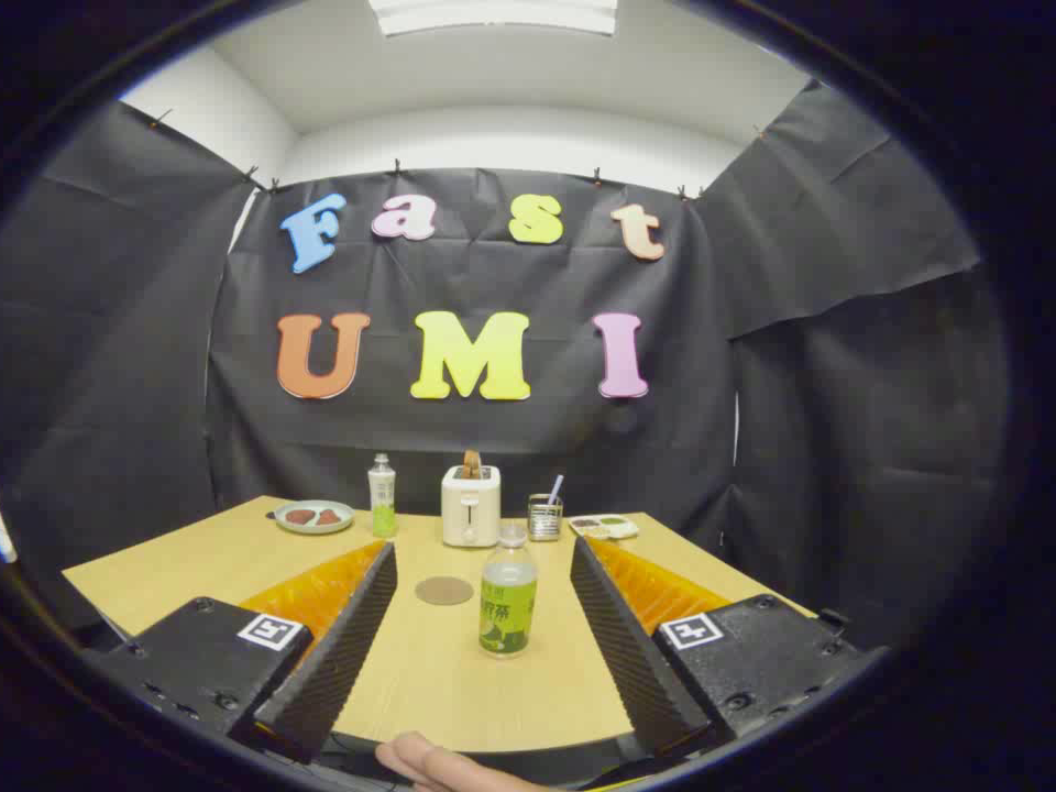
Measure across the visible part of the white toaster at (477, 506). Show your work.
True size ≈ 12.3 cm
Endpoints: (441, 506), (499, 506)
Size in pixels = 499 - 441 = 58 px
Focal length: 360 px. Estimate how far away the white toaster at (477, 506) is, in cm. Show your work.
Depth = focal length × true size / size in pixels = 360 × 12.3 / 58 = 76.3 cm
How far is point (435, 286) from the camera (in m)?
1.055
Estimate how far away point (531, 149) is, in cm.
108.1
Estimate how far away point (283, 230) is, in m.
1.056
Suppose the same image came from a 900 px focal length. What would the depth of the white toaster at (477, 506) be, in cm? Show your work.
Depth = focal length × true size / size in pixels = 900 × 12.3 / 58 = 190.9 cm
